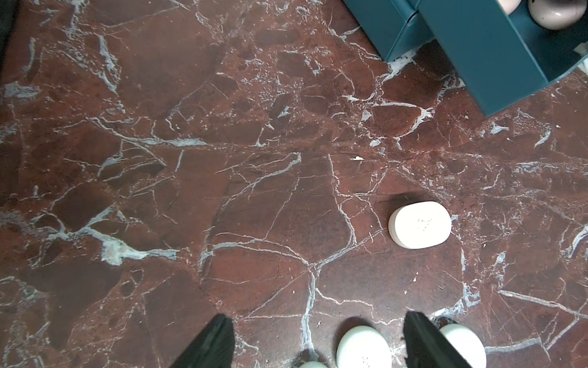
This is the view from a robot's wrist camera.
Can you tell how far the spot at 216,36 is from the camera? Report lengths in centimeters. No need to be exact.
31 centimeters
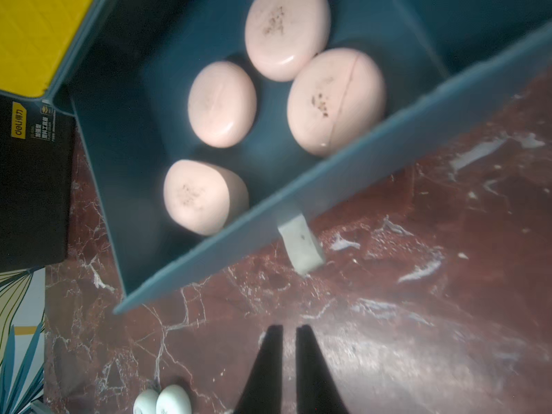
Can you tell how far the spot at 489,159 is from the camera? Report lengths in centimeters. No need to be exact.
15 centimeters
